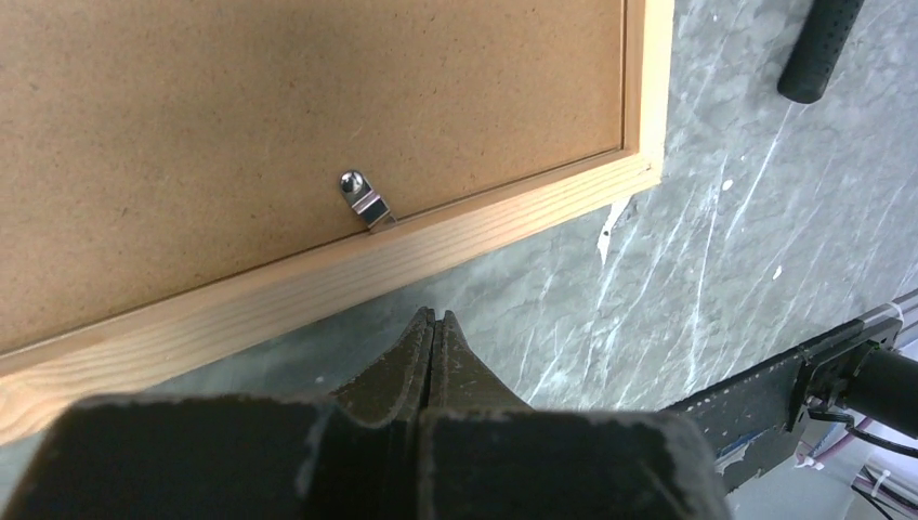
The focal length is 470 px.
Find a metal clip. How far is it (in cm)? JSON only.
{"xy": [368, 205], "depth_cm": 13.0}
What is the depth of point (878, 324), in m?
0.455
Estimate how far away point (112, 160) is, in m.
0.098
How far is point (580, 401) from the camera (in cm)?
22.9
